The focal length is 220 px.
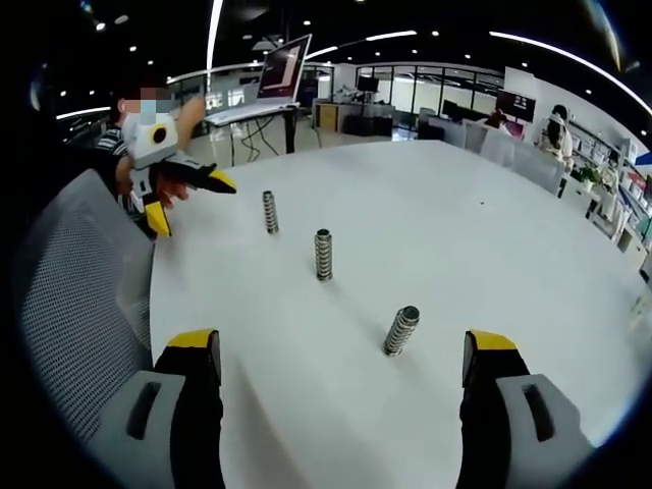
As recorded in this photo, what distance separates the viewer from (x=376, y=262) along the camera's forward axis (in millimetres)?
243

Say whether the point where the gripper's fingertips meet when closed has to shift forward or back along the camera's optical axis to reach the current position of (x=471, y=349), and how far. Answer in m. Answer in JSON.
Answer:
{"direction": "back", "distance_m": 0.057}

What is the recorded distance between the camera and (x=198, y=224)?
0.306 m

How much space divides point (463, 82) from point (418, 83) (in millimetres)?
1146

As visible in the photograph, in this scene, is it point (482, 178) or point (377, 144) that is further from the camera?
point (377, 144)

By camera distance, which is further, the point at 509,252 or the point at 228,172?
the point at 228,172

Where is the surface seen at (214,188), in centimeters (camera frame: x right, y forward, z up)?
(-16.0, 25.2, 6.9)

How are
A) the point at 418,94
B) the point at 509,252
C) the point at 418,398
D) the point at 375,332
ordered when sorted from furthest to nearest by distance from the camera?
the point at 418,94, the point at 509,252, the point at 375,332, the point at 418,398

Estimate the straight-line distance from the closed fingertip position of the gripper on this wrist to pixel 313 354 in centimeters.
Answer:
4.7

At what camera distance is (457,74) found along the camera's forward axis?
320.1cm

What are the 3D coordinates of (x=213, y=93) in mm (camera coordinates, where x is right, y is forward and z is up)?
(-2950, 3730, 3595)

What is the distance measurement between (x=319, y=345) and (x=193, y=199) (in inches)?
15.97

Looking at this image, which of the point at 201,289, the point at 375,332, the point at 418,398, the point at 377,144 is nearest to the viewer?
the point at 418,398

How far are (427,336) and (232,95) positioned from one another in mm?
5742

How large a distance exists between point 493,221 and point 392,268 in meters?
0.264

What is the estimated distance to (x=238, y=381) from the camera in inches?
5.12

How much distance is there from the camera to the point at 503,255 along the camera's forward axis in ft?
0.827

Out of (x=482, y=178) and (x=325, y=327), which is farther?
(x=482, y=178)

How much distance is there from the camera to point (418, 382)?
0.132m

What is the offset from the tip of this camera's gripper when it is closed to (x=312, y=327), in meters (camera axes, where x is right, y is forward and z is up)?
(-0.023, 0.051, -0.014)

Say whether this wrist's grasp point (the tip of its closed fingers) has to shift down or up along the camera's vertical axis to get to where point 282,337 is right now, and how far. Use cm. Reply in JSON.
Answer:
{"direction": "down", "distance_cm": 2.1}

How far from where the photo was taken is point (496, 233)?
11.71 inches

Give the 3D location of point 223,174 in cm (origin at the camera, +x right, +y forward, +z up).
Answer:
(-14.9, 25.3, 8.8)

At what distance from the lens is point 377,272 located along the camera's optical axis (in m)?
0.230

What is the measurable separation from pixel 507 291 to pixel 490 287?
1.12 inches

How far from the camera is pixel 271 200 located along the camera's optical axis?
260 millimetres

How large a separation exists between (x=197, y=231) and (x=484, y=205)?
551 mm
